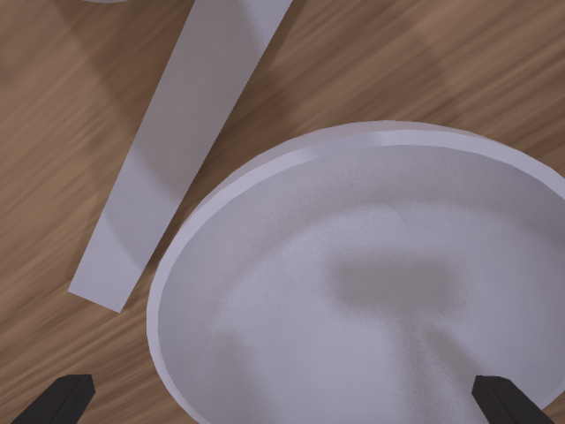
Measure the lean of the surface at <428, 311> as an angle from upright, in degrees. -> About 50°
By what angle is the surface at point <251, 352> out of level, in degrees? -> About 55°
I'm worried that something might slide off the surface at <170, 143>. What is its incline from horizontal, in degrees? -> About 0°
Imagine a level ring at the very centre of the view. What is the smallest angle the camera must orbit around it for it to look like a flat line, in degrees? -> About 62°
